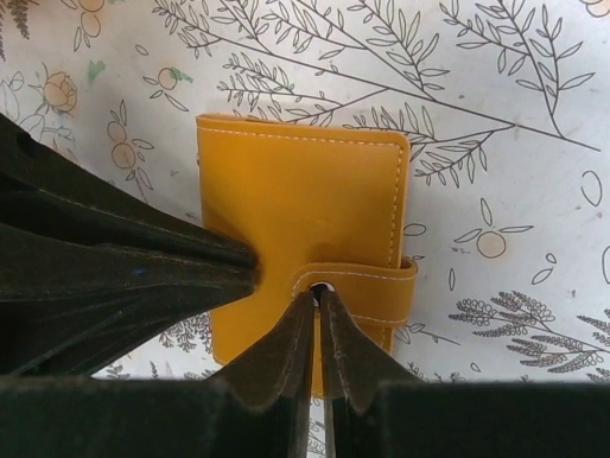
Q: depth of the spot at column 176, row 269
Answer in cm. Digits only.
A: 14.3
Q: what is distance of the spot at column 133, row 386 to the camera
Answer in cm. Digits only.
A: 3.5
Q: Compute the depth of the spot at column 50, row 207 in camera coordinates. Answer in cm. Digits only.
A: 12.5
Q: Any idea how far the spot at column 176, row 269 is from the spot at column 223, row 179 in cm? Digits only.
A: 4.1
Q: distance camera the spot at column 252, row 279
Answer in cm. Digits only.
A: 16.7
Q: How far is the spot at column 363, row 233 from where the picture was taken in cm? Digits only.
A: 15.4
